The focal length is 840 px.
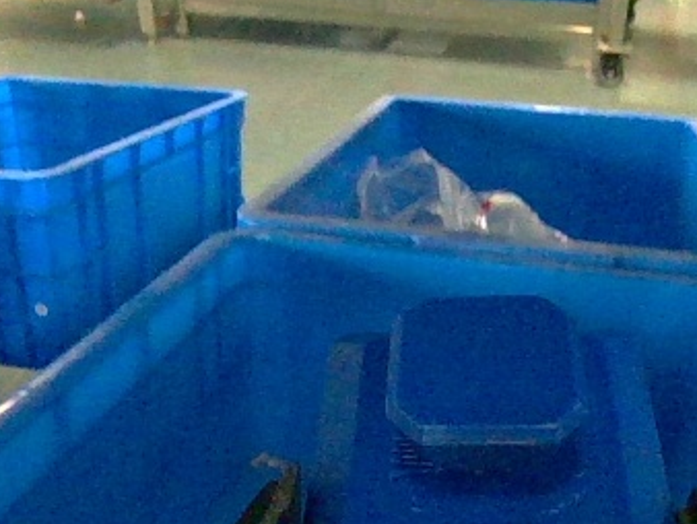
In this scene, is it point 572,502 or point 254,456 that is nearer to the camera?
point 572,502

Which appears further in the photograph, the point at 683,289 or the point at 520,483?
the point at 683,289

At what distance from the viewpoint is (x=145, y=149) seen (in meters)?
0.760

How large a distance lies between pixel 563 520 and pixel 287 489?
28mm

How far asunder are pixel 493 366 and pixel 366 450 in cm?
1.7

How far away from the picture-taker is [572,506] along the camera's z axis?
8.2cm

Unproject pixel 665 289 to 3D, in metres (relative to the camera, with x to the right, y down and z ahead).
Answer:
(0.175, 0.015, 0.449)

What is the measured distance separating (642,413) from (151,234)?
2.372ft

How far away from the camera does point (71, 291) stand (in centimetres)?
66.0

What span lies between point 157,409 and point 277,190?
0.703 feet

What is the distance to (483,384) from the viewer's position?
0.086 metres

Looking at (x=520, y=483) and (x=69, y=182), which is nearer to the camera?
(x=520, y=483)

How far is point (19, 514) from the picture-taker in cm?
30.3

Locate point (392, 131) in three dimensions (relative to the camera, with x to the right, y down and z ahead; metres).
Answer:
(0.048, -0.137, 0.894)

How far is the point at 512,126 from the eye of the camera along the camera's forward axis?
2.981ft

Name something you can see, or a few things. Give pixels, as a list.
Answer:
- large blue bin (89, 498)

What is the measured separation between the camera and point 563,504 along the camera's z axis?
0.082 meters

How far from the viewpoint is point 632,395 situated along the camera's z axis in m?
0.092
